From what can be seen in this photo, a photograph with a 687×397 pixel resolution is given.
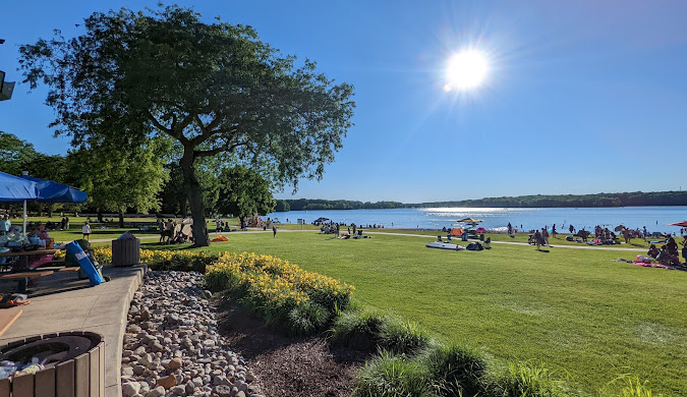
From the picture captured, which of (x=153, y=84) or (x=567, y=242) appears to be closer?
(x=153, y=84)

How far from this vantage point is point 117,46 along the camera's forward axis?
49.2 ft

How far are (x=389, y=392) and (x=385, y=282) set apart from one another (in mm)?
6655

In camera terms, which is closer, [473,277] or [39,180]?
[39,180]

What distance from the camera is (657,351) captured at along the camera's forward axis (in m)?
5.14

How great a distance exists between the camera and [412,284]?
971 cm

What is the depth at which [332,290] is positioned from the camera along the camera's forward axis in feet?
20.7

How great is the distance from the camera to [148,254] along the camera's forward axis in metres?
10.7

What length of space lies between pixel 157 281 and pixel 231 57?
1125 cm

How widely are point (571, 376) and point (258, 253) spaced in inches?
518

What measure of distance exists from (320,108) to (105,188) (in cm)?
2526

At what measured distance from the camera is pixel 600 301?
802 centimetres

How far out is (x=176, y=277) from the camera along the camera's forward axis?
8656mm

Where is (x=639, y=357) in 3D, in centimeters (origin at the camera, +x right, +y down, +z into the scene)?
(445, 239, 487)

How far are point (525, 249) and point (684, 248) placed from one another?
735 centimetres

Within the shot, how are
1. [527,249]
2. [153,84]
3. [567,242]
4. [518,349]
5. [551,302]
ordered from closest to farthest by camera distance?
[518,349] < [551,302] < [153,84] < [527,249] < [567,242]

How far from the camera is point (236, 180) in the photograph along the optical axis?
846 inches

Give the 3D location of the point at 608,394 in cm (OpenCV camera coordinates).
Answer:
(311, 230, 381)

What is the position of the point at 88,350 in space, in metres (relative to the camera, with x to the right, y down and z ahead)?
(-1.85, 1.10, 2.35)

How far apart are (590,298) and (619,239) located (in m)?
31.7

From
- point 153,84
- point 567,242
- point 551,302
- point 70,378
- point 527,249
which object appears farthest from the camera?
point 567,242

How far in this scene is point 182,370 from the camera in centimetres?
412

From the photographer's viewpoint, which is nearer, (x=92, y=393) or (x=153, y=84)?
(x=92, y=393)
